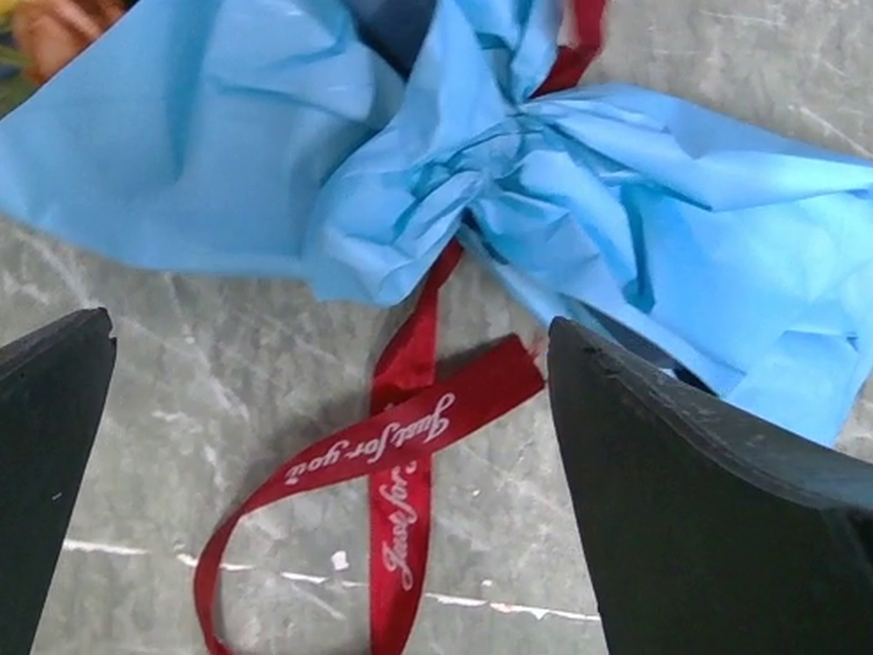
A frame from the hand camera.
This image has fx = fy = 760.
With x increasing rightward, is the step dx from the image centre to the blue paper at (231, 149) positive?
no
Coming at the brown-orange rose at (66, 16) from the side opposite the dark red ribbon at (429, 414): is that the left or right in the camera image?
left
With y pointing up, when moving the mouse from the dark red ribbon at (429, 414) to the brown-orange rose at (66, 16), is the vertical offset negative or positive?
positive
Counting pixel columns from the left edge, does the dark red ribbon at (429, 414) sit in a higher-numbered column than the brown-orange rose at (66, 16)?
yes
